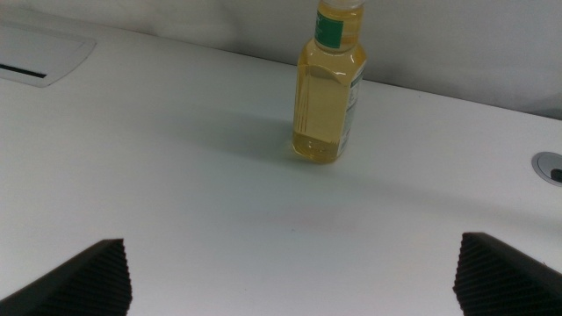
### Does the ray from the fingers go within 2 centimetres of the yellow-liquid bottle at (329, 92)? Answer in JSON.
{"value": false}

